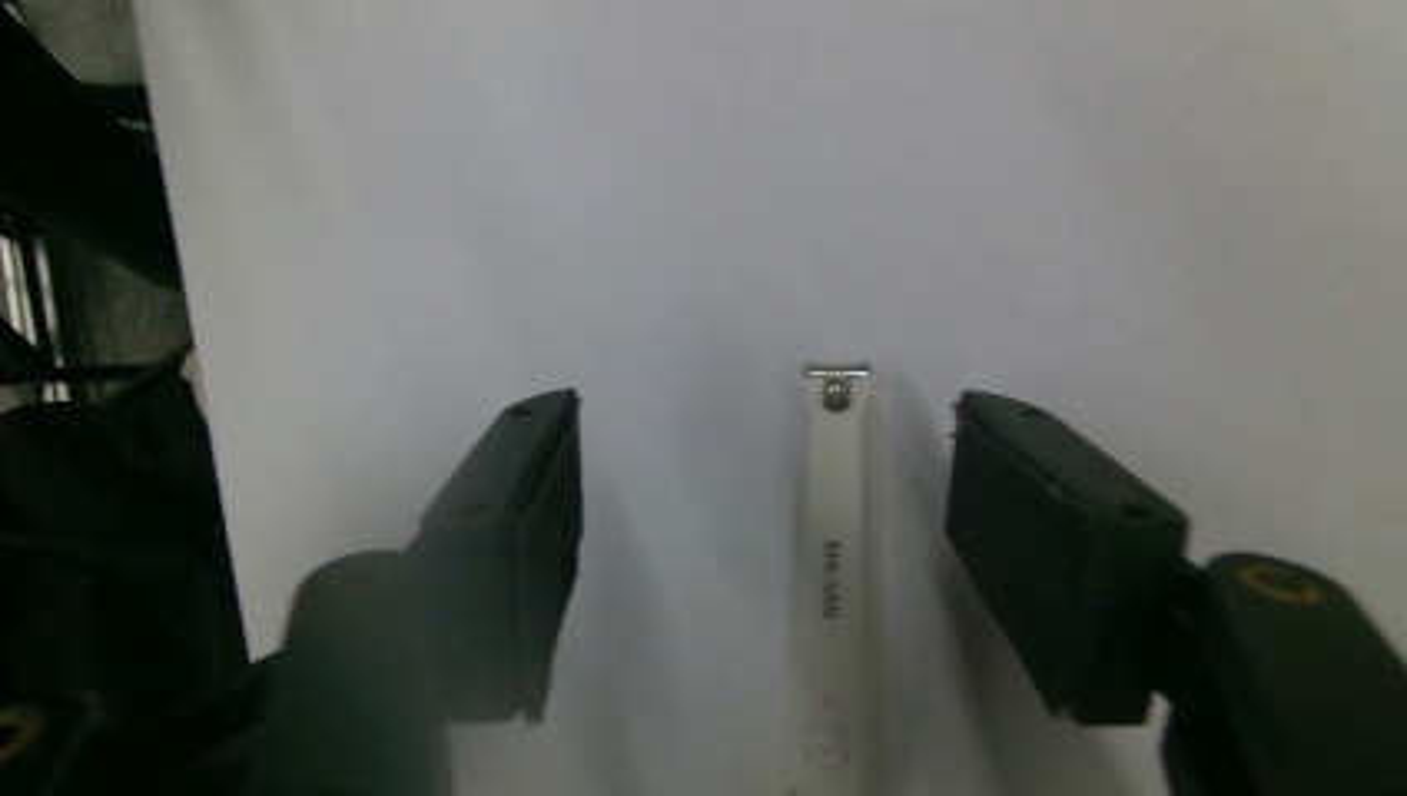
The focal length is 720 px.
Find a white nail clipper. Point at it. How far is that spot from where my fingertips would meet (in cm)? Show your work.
Where the fingertips would meet: pixel (759, 452), depth: about 11.2 cm
White nail clipper: pixel (834, 721), depth: about 10.8 cm
Forward = object depth - fingertip depth = 10.8 - 11.2 = -0.4 cm
Right of the fingertips: about 1.1 cm
Down from the fingertips: about 4.0 cm
Distance = sqrt(forward^2 + right^2 + down^2) = sqrt((-0.4)^2 + 1.1^2 + 4.0^2) = 4.2 cm
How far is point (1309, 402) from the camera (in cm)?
11.2
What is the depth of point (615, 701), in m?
0.127
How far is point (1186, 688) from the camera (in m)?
0.065
